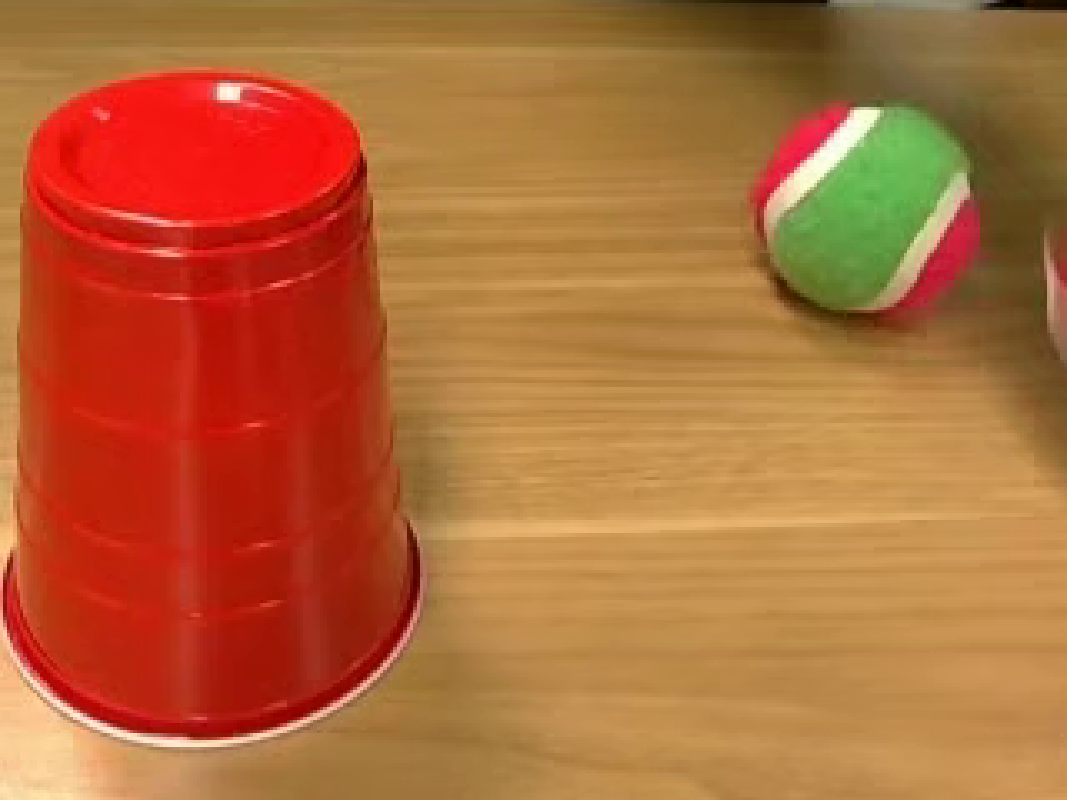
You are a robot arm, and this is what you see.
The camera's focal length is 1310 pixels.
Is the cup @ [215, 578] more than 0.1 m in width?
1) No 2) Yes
1
